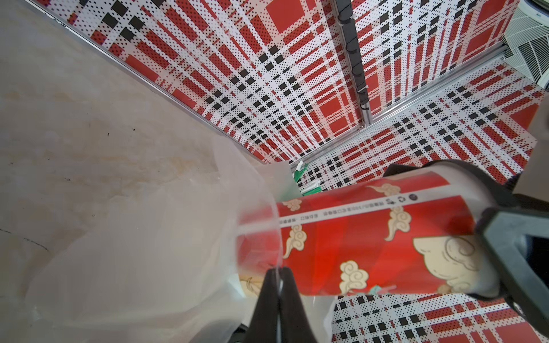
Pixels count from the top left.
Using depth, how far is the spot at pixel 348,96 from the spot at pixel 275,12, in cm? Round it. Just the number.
38
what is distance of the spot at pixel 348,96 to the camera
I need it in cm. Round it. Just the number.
70
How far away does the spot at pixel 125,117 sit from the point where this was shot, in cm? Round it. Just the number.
36
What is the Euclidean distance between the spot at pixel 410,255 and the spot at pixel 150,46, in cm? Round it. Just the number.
58
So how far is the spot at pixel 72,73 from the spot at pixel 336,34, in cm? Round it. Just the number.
56
